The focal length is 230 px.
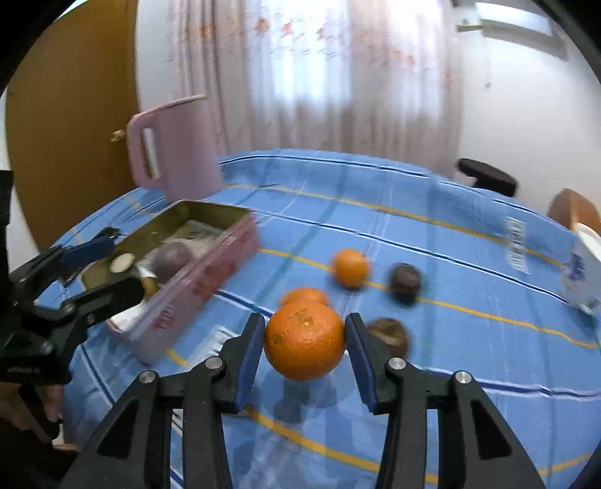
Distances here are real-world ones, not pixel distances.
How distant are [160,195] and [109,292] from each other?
47.0 centimetres

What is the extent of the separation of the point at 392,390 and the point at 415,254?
8.77 inches

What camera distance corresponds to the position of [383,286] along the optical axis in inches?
8.59

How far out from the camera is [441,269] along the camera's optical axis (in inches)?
9.14

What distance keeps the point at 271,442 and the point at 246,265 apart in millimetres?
184

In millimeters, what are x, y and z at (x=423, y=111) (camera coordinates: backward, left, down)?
(-1433, -1005, -1228)

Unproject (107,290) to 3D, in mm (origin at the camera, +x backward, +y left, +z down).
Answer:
(-87, 101, 16)

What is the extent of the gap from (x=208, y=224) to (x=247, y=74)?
94.2cm

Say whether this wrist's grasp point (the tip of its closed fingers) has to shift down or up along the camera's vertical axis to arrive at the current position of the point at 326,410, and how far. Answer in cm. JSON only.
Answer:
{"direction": "down", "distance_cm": 6.5}

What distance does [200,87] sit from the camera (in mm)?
696

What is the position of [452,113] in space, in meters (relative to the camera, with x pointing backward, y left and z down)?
(-1.527, -1.431, -1.386)

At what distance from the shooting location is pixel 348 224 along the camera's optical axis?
311 mm

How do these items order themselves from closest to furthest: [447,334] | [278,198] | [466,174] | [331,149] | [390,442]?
[390,442] → [447,334] → [278,198] → [331,149] → [466,174]

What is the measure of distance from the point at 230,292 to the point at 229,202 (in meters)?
0.227

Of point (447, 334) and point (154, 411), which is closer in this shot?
point (154, 411)

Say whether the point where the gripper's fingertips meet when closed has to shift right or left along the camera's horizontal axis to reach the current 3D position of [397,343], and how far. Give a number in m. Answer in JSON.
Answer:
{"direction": "right", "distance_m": 0.067}

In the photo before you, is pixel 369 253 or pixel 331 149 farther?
pixel 331 149

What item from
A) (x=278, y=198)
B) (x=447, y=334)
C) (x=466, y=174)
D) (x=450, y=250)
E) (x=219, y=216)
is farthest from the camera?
(x=466, y=174)

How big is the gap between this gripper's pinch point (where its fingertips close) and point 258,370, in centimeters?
6.3

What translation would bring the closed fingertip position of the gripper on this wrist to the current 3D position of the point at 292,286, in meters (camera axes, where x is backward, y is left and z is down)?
(-0.096, 0.012, -0.010)

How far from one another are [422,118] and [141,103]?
1.953 metres

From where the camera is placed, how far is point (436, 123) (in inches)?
58.63

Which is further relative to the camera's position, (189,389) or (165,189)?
(165,189)

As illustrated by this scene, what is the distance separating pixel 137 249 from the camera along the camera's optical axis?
0.846 feet

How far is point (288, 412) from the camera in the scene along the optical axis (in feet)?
0.424

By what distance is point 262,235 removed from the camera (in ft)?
0.984

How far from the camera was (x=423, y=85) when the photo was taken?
1287mm
